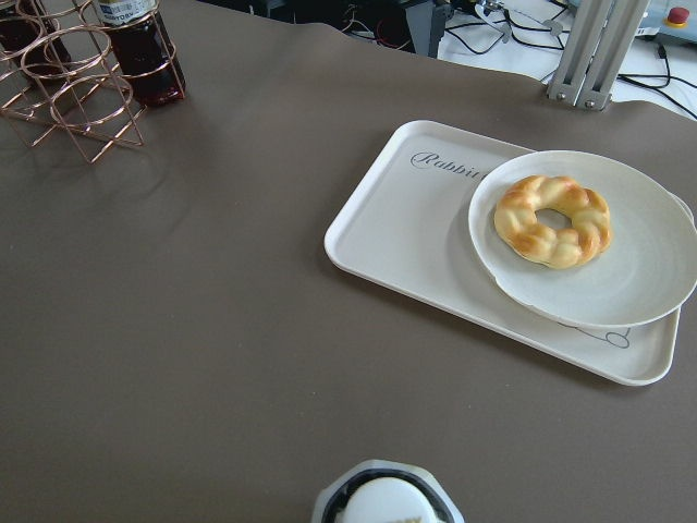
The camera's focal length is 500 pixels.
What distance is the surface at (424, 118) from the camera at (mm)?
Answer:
590 millimeters
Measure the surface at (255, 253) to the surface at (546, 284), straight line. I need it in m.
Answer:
0.269 meters
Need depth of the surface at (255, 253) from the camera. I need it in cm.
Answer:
48.5 centimeters
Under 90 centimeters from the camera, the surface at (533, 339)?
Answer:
yep
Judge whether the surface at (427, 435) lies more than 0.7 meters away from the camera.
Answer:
nope
